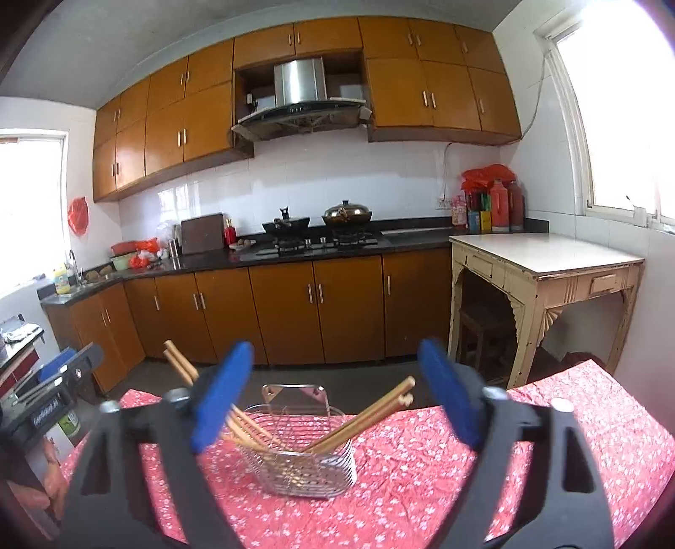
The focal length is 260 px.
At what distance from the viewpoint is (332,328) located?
4.961 ft

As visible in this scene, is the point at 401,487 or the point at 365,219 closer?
the point at 401,487

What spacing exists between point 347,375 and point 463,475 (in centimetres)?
129.5

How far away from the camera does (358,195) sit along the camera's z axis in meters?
1.851

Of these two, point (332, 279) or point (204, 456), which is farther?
point (332, 279)

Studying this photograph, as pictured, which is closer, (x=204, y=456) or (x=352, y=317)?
(x=204, y=456)

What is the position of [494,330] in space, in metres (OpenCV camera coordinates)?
(0.707, 0.242, 0.994)

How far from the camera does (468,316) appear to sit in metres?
1.147

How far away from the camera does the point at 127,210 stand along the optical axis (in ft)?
6.374

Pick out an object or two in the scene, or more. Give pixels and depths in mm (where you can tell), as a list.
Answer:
- chopsticks (362,422): 228 mm
- red flowered table (443,464): 298 mm
- red floral cloth (422,485): 270 mm
- wire holder (307,469)

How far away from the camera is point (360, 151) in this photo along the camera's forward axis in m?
1.766

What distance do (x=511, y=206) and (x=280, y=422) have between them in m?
1.839

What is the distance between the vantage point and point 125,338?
146.0 cm

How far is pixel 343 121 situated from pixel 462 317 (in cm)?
144.7

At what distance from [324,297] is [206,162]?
52.14 inches

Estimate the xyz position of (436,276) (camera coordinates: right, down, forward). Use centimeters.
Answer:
(56.9, 0.3, 140.6)

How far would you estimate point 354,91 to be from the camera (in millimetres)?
1634

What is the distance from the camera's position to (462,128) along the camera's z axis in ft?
4.421
